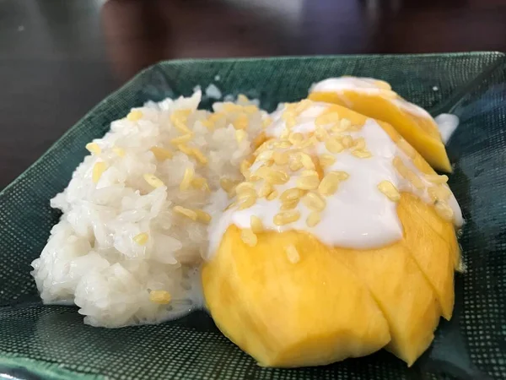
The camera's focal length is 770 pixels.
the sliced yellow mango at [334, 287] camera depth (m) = 0.23
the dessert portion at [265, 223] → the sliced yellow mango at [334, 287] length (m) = 0.03
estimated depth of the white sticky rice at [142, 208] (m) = 0.27
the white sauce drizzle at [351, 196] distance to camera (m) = 0.25
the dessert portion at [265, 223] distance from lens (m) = 0.25
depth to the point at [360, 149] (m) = 0.27
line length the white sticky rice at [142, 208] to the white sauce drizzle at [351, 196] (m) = 0.07
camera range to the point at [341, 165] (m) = 0.26
